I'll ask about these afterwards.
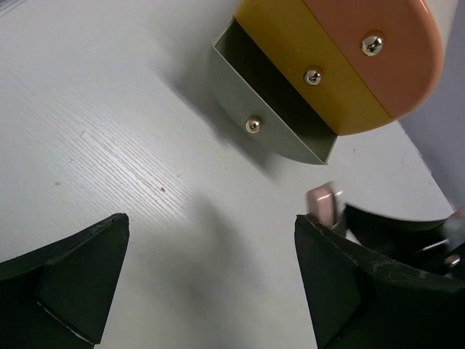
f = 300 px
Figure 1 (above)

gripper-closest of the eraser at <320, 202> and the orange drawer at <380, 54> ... The eraser
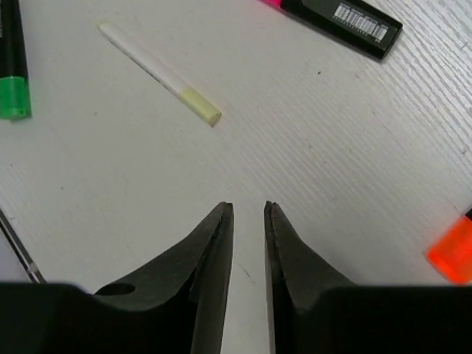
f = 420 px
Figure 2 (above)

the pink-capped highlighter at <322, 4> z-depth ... 25.4 centimetres
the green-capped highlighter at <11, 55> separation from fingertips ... 30.2 centimetres
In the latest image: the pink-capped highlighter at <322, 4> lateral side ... Right
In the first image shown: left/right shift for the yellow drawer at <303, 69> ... 10.2 centimetres right
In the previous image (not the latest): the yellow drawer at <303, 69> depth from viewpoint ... 35.7 centimetres
